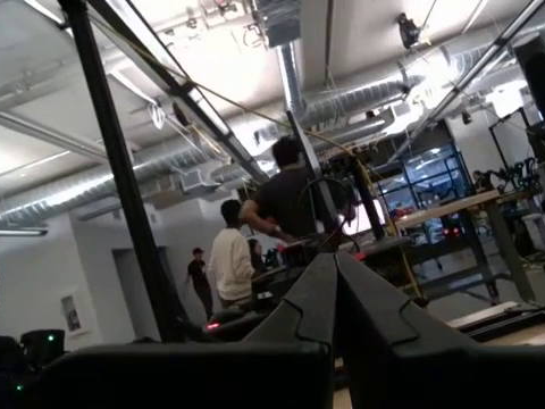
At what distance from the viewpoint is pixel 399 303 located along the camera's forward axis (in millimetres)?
70

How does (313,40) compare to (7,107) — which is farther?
(313,40)

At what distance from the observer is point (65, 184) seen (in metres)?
4.601

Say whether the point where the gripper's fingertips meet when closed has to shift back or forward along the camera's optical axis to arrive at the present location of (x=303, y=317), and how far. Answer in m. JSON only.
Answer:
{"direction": "back", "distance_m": 0.041}

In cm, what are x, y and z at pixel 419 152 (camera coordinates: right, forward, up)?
(215.3, 524.0, 75.4)

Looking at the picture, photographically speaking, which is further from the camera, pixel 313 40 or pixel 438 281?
pixel 313 40

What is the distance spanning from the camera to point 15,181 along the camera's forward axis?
4.379 metres

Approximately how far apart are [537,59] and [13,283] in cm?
607.4

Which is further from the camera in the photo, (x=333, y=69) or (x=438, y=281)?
(x=333, y=69)

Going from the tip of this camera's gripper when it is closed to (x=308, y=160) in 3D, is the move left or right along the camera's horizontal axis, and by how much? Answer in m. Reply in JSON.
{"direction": "right", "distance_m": 0.097}

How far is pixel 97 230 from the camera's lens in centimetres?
567.6

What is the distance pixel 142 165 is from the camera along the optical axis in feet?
14.537

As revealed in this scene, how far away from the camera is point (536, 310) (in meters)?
0.675

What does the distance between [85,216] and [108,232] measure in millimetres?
472

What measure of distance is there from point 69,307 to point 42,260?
2.439ft

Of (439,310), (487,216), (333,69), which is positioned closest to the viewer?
(487,216)

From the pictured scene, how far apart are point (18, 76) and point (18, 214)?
8.073ft

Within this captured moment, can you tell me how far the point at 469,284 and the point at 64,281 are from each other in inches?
195.75

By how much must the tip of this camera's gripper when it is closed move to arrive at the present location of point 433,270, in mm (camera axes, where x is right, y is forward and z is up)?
(1352, 2931, -548)

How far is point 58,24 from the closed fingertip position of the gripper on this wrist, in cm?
303.0

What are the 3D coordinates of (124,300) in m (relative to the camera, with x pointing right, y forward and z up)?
(-2.206, 5.673, -1.440)

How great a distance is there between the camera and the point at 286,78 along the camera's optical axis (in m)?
3.590

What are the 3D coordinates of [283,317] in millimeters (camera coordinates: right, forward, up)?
(2, 68, -21)

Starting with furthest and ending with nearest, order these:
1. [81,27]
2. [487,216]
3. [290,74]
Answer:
1. [290,74]
2. [487,216]
3. [81,27]

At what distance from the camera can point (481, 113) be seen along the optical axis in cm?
505.5

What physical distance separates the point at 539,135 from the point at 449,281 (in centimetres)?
203.2

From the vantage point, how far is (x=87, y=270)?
5255 mm
